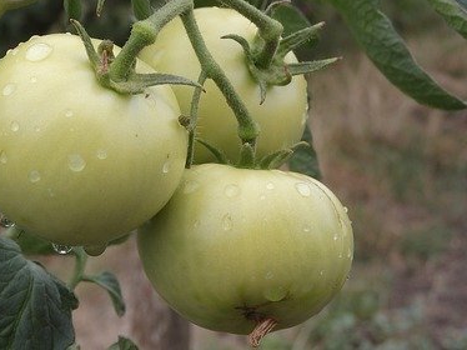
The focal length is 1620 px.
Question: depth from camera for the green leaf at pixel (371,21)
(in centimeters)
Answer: Around 64.7 cm.

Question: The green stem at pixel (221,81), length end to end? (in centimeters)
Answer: Around 4.8 cm.

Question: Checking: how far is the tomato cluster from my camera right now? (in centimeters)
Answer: Around 49.3 cm.

